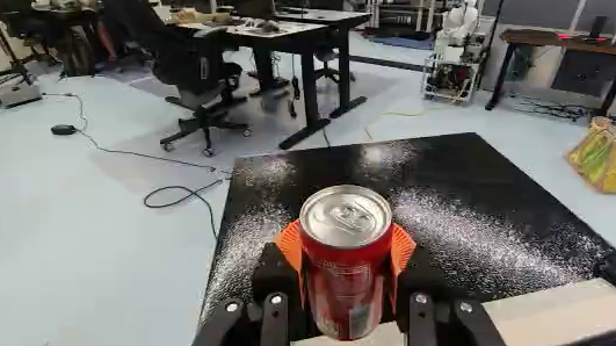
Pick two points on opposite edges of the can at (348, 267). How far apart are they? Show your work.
True size ≈ 11.5 cm
Opposite edges: (343, 185), (354, 339)
Size in pixels = √((354 - 343)² + (339 - 185)²) = 154 px
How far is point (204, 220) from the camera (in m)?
1.49
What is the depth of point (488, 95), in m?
3.05
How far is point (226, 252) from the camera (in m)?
0.33
